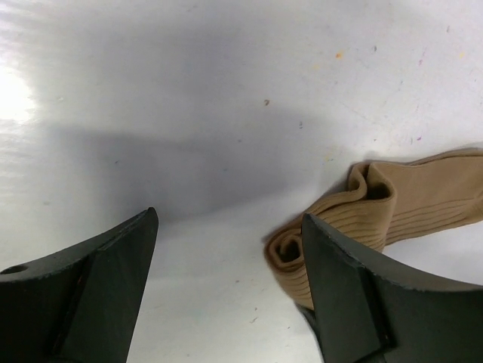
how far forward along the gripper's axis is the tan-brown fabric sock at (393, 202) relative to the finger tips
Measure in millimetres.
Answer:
31 millimetres.
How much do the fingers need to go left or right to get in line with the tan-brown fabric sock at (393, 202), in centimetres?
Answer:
Right: 10.4 centimetres.
